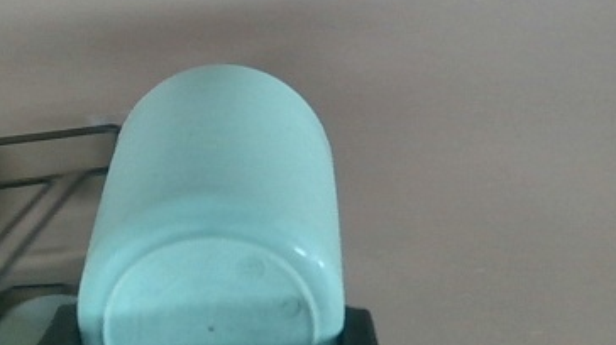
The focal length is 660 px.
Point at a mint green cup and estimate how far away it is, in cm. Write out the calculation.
Location: (210, 303)
Edge pixels: (88, 250), (339, 250)
Apparent size = 339 - 88 = 251 px
Physical size ≈ 5.4 cm
Depth = focal length · physical size / apparent size = 660 · 5.4 / 251 = 14.2 cm
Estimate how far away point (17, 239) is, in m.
0.43
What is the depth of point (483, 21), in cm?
39.7
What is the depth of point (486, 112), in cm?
41.2
